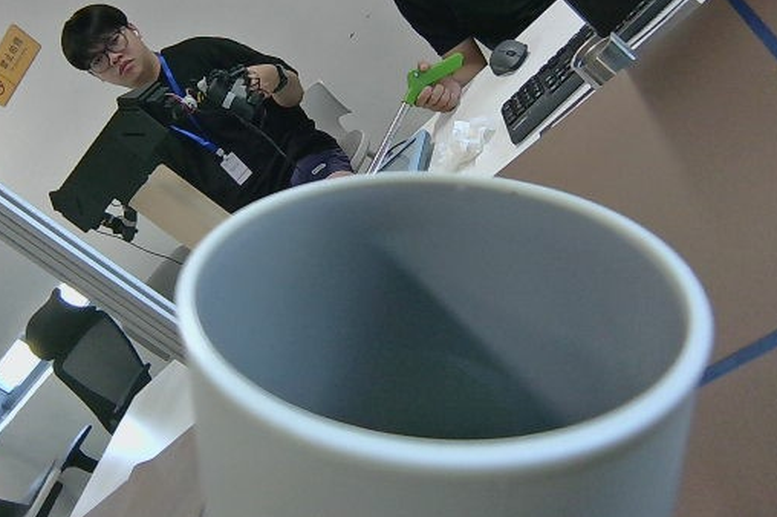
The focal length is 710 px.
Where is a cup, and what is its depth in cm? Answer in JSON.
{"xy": [430, 354], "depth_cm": 15.9}
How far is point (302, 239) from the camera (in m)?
0.146
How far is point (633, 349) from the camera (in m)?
0.128
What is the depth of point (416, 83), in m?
1.427
